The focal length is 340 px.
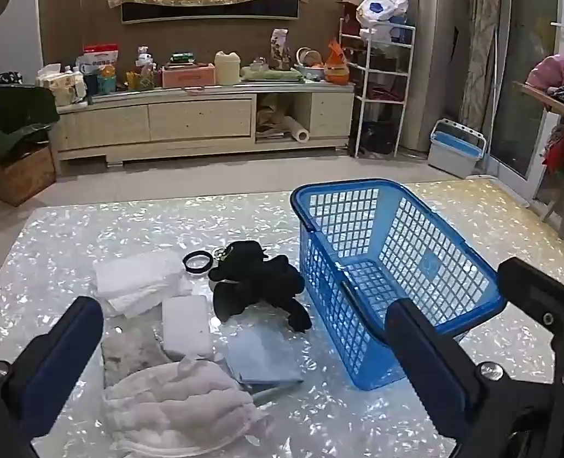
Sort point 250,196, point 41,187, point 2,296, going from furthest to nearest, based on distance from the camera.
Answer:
1. point 41,187
2. point 250,196
3. point 2,296

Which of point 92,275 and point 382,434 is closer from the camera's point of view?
point 382,434

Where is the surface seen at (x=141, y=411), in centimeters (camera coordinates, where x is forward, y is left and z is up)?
(28.6, 13.7, -19.2)

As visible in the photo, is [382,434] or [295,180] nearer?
[382,434]

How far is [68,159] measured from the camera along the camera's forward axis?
1.60m

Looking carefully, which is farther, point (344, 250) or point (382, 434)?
point (344, 250)

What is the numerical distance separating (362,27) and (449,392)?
1.95m

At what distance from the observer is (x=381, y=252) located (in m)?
0.51

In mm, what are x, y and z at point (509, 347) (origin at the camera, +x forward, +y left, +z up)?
(379, -330, -176)

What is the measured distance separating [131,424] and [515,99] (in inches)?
99.51

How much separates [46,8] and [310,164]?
183.6 centimetres

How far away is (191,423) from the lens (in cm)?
27.9

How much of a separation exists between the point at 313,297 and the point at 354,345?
119 mm

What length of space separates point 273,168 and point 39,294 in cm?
144.4

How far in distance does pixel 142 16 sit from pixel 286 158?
1.16m

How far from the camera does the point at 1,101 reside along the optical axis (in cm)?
101.0

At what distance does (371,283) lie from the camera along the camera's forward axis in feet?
1.59

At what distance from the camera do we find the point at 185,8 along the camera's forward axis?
1486 millimetres

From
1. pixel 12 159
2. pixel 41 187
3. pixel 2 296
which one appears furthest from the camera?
pixel 41 187

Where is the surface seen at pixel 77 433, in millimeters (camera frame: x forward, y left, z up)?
(253, 201, -221)

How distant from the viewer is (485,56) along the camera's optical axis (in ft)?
5.37

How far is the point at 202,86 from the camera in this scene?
1.53 m

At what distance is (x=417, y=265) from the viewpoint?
440 mm
